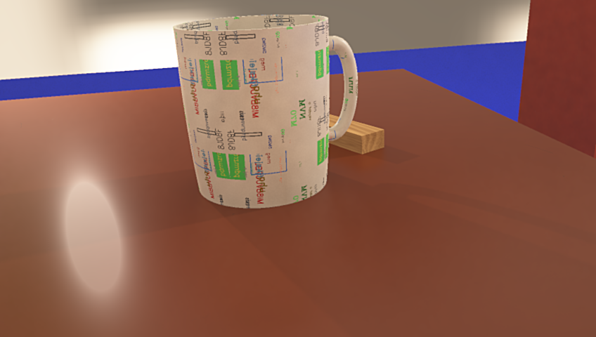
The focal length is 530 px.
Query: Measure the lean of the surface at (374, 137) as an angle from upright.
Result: 1°
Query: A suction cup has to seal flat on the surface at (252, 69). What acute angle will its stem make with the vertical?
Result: 89°
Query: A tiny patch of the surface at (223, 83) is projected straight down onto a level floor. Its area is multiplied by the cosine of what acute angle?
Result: 89°
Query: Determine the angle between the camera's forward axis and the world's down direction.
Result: 69°
